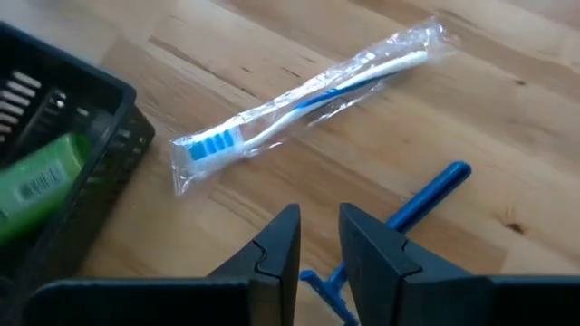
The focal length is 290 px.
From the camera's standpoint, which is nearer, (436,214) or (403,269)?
(403,269)

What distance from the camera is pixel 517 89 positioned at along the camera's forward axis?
0.180 metres

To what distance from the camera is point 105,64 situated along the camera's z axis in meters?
0.202

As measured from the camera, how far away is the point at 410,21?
7.56 inches

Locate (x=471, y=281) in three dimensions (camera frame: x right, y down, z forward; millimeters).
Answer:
(24, 16, 39)

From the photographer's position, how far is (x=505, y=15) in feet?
0.618

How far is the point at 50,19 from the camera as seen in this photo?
21.1cm

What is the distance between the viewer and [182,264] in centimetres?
17.7

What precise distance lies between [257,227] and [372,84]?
11.5 cm

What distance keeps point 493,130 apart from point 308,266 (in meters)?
0.139

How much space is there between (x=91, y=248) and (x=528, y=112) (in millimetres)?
283

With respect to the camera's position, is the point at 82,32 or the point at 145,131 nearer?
the point at 145,131

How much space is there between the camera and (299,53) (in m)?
0.193

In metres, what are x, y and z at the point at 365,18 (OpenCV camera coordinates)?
(0.046, -0.096, 0.195)

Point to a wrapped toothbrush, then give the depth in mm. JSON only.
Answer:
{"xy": [299, 100], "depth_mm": 188}

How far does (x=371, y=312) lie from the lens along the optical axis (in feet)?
0.244

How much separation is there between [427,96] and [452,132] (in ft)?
0.089

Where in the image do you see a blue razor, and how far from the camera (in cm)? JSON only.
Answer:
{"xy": [426, 197], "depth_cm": 17.0}
